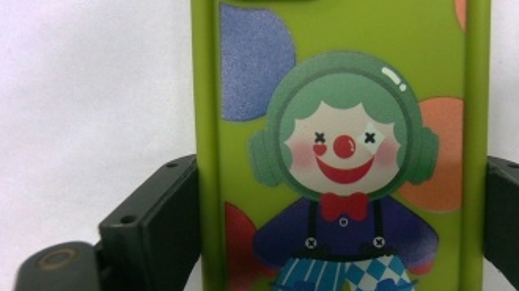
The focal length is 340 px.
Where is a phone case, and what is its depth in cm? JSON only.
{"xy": [340, 43], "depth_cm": 7.7}
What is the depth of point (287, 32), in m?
0.077
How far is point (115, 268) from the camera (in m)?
0.060
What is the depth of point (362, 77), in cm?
7.8
